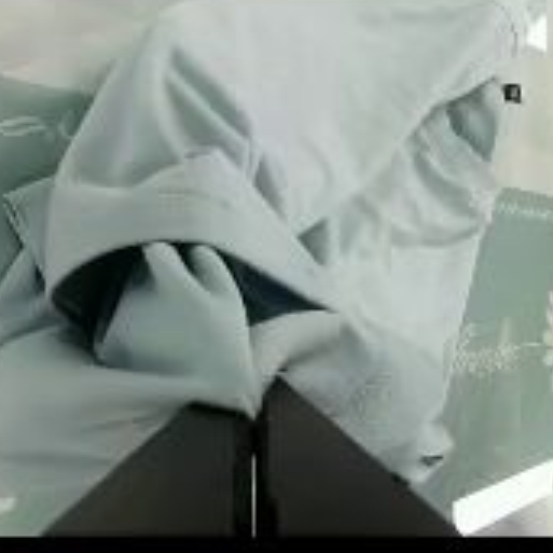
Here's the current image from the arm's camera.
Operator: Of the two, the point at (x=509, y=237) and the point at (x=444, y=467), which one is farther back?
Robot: the point at (x=509, y=237)
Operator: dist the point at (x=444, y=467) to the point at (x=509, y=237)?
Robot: 0.200 meters
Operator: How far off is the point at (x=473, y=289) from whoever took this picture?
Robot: 0.581 meters
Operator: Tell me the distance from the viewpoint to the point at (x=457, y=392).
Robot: 0.559 meters
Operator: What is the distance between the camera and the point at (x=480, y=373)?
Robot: 0.585 meters
